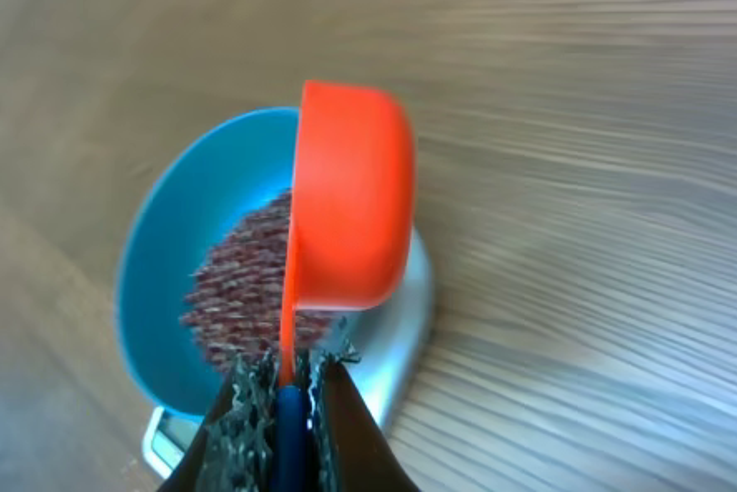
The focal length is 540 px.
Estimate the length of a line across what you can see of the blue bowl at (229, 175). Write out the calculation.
Actual span ~ 15.8 cm
Opposite edges: (146, 392), (242, 116)
Span in pixels = sqrt((242 - 146)**2 + (392 - 116)**2) = 292 px
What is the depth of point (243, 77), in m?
0.51
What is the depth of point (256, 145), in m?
0.33
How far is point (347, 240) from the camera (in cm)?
11.0
